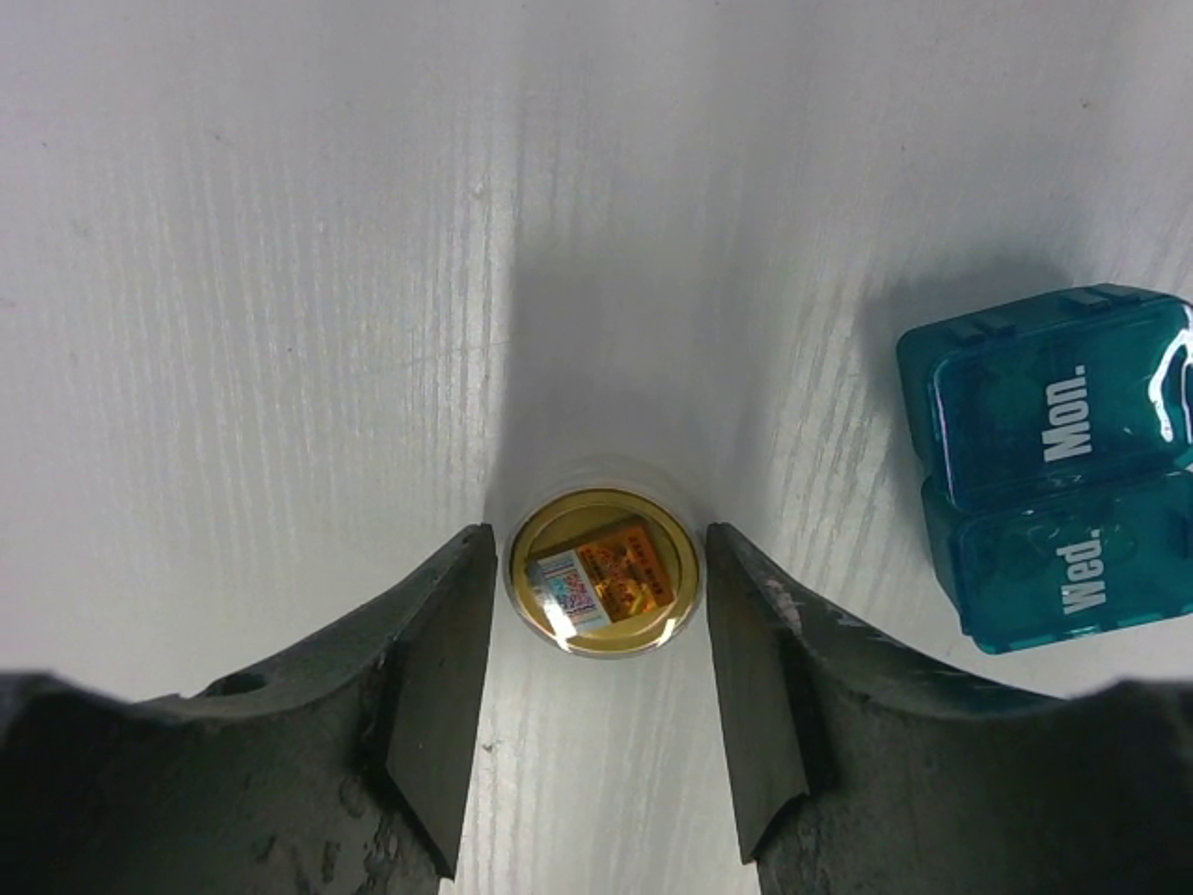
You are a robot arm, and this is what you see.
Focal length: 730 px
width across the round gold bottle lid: 3 cm
